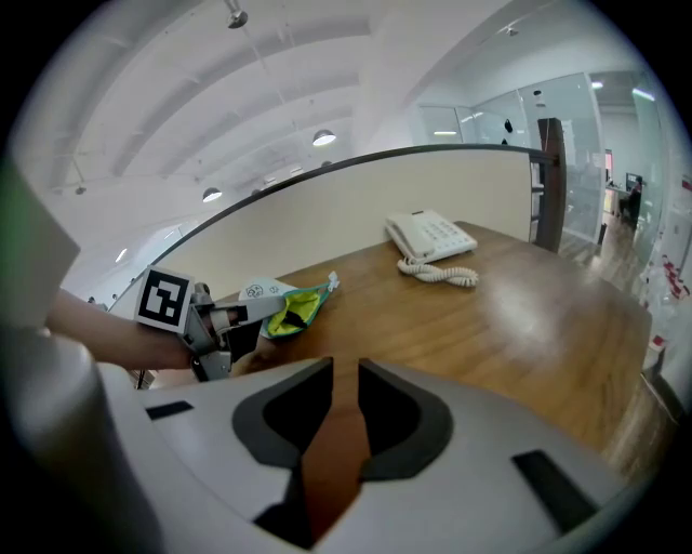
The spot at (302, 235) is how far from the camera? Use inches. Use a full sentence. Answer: In this image, the depth of the spot at (302, 235) is roughly 19.3 in.
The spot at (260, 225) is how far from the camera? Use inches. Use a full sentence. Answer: In this image, the depth of the spot at (260, 225) is roughly 18.2 in.
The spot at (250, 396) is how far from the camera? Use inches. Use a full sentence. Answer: In this image, the depth of the spot at (250, 396) is roughly 1.9 in.
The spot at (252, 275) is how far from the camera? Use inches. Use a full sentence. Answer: In this image, the depth of the spot at (252, 275) is roughly 20.7 in.
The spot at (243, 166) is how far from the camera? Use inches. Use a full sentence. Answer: In this image, the depth of the spot at (243, 166) is roughly 144.5 in.
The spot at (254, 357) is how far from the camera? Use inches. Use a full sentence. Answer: In this image, the depth of the spot at (254, 357) is roughly 9.4 in.
